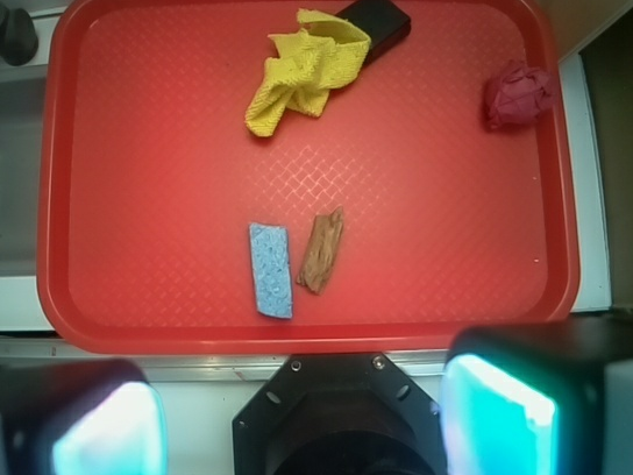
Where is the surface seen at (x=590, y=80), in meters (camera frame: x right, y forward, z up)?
(0.237, 0.319, 0.136)

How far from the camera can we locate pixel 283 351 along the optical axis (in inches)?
10.60

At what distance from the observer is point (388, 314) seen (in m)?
0.29

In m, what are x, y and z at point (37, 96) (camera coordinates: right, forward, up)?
(-0.236, 0.306, 0.121)

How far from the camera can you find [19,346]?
0.29 meters

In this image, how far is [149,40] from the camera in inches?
12.07

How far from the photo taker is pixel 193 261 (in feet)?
0.95

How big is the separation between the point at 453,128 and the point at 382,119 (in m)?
0.06

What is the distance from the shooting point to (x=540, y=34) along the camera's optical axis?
308 mm

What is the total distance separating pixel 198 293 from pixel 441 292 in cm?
18.5

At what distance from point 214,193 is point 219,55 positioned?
114 millimetres

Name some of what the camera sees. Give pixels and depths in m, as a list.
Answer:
- yellow cloth [300, 70]: 0.280 m
- red paper [517, 94]: 0.281 m

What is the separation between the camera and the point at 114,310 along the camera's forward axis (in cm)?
28.2

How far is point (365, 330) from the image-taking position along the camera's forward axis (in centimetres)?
28.1

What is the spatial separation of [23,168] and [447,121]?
0.35 meters
